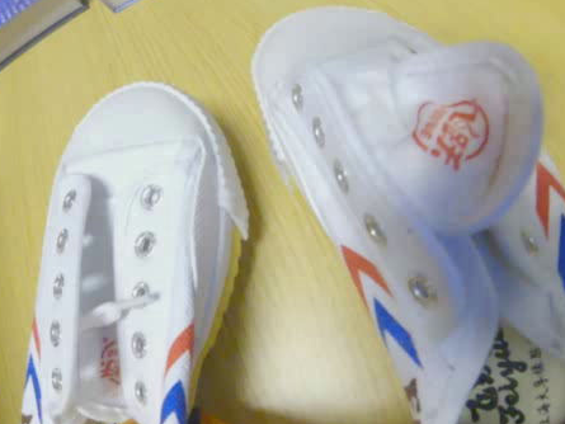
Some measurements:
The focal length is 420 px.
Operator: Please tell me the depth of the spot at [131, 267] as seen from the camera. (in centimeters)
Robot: Roughly 13.5 cm from the viewpoint.
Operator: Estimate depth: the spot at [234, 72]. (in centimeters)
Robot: Estimated at 20.8 cm.
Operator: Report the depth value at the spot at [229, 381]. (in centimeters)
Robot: About 15.4 cm from the camera.
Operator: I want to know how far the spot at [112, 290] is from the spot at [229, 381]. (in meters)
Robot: roughly 0.064 m
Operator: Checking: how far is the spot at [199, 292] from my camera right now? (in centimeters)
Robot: 12.3 cm, roughly.
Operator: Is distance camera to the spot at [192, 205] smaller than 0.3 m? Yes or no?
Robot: Yes.
